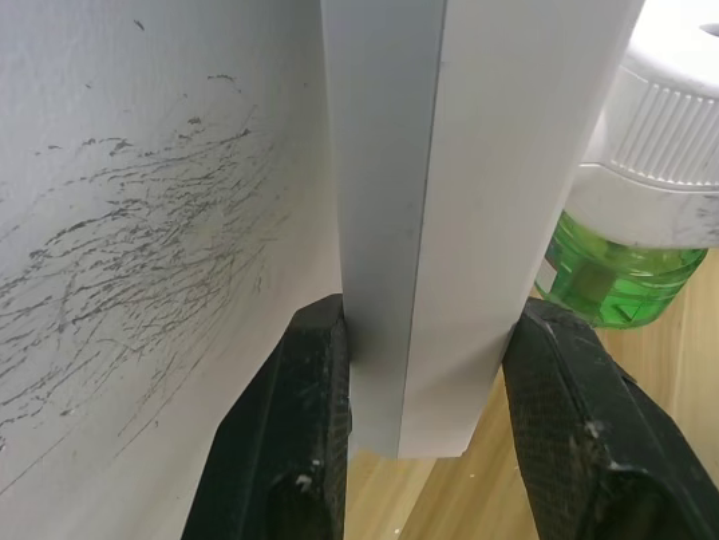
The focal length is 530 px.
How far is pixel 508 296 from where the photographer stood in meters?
0.08

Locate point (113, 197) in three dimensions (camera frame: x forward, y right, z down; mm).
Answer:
(118, -55, -16)

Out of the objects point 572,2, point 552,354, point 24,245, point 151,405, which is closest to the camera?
point 572,2

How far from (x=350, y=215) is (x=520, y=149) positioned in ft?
0.07

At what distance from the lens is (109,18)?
10.3 cm

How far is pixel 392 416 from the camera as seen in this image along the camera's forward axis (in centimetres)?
10.2

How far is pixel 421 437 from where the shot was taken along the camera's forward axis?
0.358 feet

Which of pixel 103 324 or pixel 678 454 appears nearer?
pixel 678 454

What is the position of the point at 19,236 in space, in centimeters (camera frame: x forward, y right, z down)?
(10.0, -6.4, -0.6)

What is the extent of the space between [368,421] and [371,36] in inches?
2.95

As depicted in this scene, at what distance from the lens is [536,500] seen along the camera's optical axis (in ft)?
0.24

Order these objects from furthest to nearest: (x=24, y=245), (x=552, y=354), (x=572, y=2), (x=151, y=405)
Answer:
(x=151, y=405) > (x=24, y=245) > (x=552, y=354) > (x=572, y=2)

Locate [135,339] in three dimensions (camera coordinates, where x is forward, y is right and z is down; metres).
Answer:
(0.144, -0.060, 0.019)

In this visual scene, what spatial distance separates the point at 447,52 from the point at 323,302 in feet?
0.16

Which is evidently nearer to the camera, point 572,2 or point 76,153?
point 572,2

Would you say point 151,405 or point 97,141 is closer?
point 97,141

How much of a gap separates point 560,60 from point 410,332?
4.4 centimetres

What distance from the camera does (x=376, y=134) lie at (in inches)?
2.38

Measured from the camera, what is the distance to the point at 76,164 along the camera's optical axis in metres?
0.11

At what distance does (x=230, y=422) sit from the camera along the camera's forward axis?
0.07m

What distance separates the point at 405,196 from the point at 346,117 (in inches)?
0.46

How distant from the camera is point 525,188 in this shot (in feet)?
0.21
